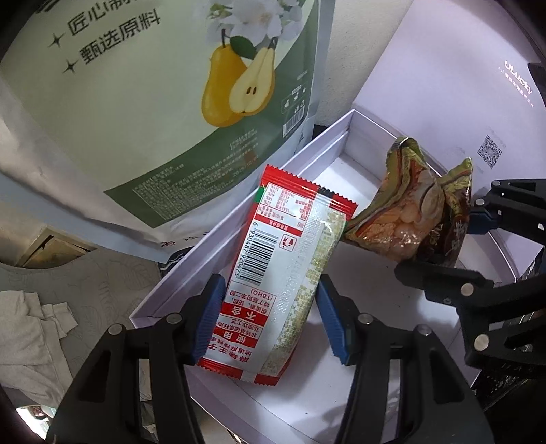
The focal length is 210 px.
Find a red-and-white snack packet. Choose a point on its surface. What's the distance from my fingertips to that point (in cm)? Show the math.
Where the fingertips would meet: pixel (271, 280), depth ≈ 13.1 cm
Red-and-white snack packet: pixel (296, 219), depth ≈ 11.5 cm
Forward = object depth - fingertip depth = 11.5 - 13.1 = -1.6 cm
Right of the fingertips ≈ 1.4 cm
Down from the fingertips ≈ -3.8 cm
Distance = sqrt(forward^2 + right^2 + down^2) = sqrt((-1.6)^2 + 1.4^2 + (-3.8)^2) = 4.4 cm
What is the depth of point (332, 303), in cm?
8.9
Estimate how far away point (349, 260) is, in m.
0.169
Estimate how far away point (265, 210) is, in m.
0.115
